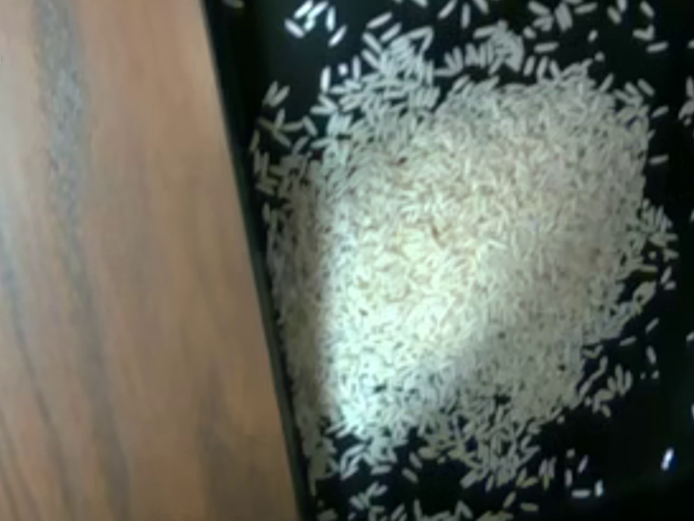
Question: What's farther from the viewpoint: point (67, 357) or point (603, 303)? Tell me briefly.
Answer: It would be point (603, 303).

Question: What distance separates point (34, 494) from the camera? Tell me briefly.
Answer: Roughly 0.249 m.

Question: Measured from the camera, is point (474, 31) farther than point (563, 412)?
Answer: No

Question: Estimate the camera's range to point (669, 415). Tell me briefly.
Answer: The depth is 0.299 m.

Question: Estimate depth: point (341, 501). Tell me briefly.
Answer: Close to 0.274 m.

